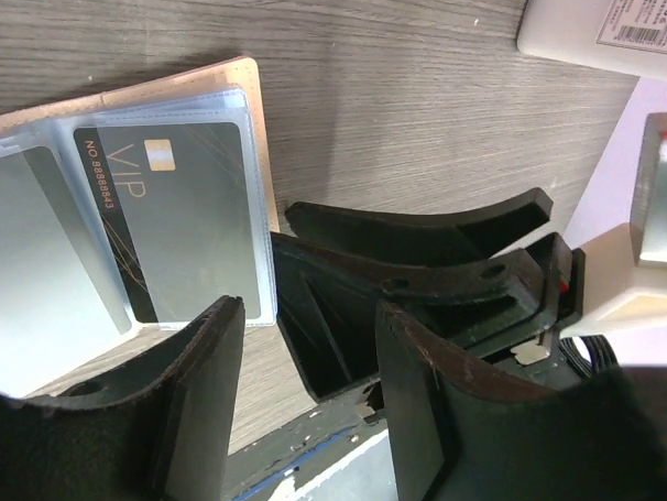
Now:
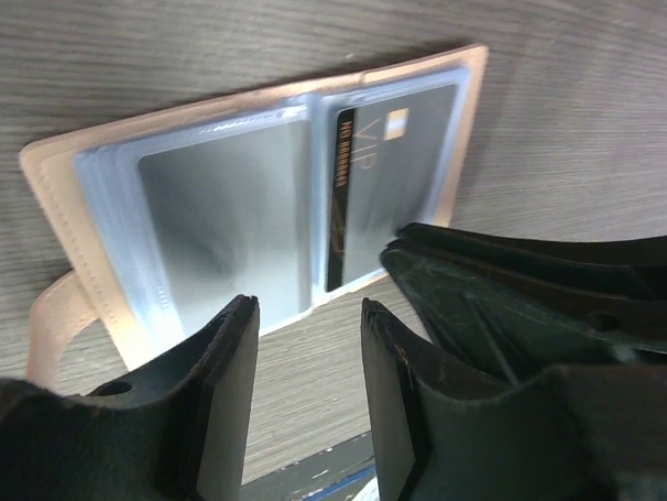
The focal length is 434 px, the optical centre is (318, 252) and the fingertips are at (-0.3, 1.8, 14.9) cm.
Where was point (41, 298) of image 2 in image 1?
out of view
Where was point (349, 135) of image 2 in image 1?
[98, 155]
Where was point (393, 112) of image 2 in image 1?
[149, 141]
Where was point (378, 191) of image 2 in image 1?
[167, 219]
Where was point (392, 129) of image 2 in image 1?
[157, 160]
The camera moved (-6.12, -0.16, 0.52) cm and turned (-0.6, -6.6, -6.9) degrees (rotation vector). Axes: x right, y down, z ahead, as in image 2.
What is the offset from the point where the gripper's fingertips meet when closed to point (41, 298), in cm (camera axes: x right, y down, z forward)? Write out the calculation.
In image 1: out of view, so can't triangulate
Depth by eye ≈ 13.1 cm
Right of the camera = (x - centre x) · depth / focal length = (41 - 318) · 13.1 / 434 = -8.4 cm
Down from the camera = (y - centre y) · depth / focal length = (298 - 252) · 13.1 / 434 = 1.4 cm
From the fingertips = (right, down, depth) - fingertips = (-8.4, 1.4, 13.1) - (-0.3, 1.8, 14.9) = (-8.1, -0.4, -1.8) cm
Between the fingers? no
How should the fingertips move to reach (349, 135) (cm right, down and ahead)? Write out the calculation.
In image 1: (98, 155)
Lens distortion: small
With the camera's turn undone = (98, 155) rotated by (0.6, 6.6, 6.9) degrees = (170, 133)
Parallax in x = 170 - 349 = -179 px
Pixels from centre = 170 - 318 = -148 px
Depth = (focal length · move right - pixels from centre · move ahead) / parallax = (434 · (-6.12) - (-148) · 0.52) / (-179) = (-2656.08 - (-76.96)) / (-179) = -2579.12 / (-179) = 14.4 cm
Right of the camera = (x - centre x) · depth / focal length = (349 - 318) · 14.4 / 434 = 1.0 cm
Down from the camera = (y - centre y) · depth / focal length = (135 - 252) · 14.4 / 434 = -3.9 cm
From the fingertips = (right, down, depth) - fingertips = (1.0, -3.9, 14.4) - (-0.3, 1.8, 14.9) = (1.3, -5.7, -0.5) cm
Between the fingers? no
